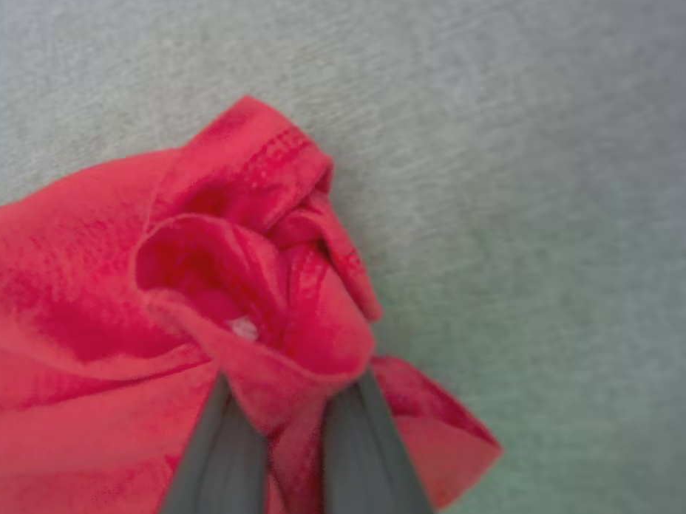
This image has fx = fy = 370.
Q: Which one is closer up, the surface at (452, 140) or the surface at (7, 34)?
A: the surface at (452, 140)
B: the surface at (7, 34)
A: A: the surface at (452, 140)
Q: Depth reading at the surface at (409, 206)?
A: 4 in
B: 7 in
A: A: 4 in
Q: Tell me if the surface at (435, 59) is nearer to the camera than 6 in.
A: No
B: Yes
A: B: Yes
